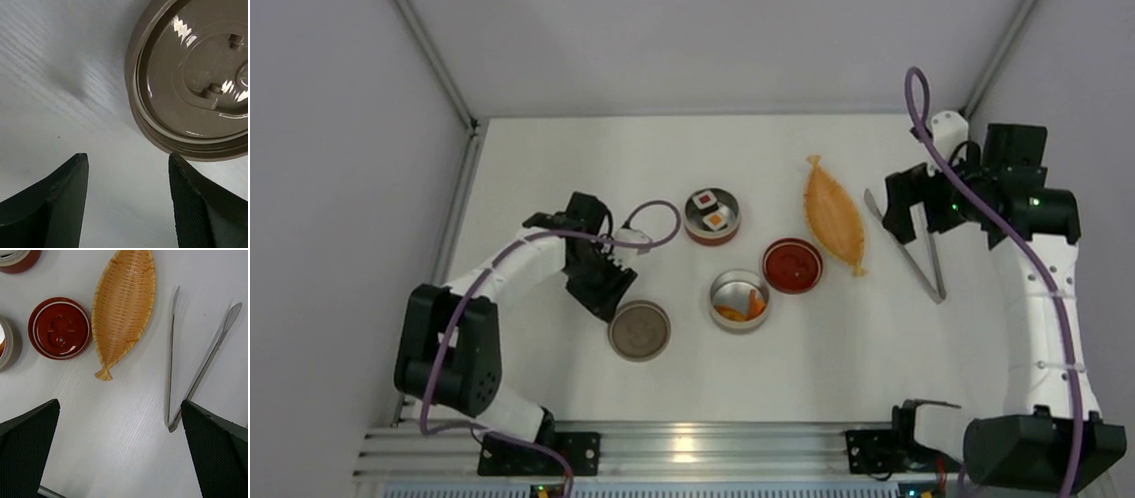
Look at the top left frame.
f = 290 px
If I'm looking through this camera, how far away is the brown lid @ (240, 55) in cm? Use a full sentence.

From the viewpoint of this photo, the brown lid @ (240, 55) is 15.7 cm away.

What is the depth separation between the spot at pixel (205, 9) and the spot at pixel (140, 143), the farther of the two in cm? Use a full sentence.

The spot at pixel (140, 143) sits deeper in the scene than the spot at pixel (205, 9), by 5.5 cm.

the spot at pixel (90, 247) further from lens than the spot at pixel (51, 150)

Yes.

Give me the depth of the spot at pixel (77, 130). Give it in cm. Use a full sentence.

The spot at pixel (77, 130) lies at roughly 17.8 cm from the camera.

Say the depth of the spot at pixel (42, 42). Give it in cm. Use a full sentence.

The distance from the camera to the spot at pixel (42, 42) is 14.3 cm.

